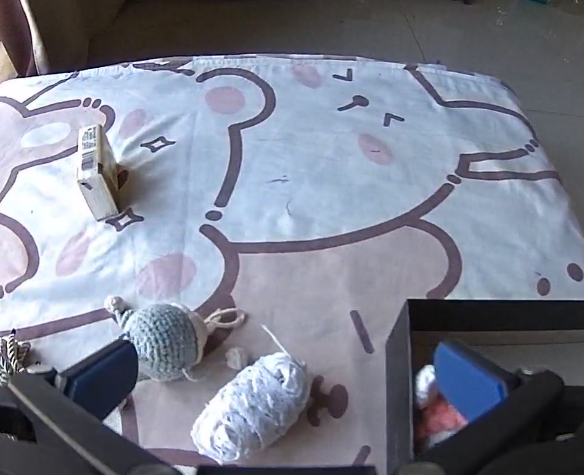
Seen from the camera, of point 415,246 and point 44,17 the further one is point 44,17.
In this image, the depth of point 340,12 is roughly 38.5 inches.
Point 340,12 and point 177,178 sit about 29.8 inches from each other.
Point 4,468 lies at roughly 2.0 inches from the camera.
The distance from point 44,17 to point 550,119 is 34.9 inches.
